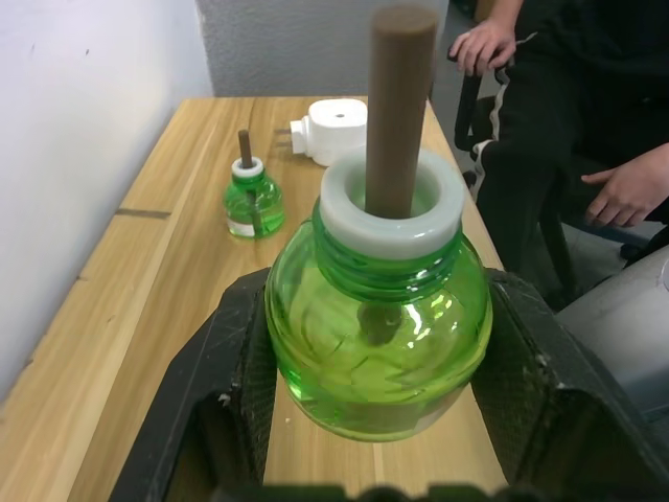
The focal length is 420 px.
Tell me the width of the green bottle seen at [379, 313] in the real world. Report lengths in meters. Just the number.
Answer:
0.040
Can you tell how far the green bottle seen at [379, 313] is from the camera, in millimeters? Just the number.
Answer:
66
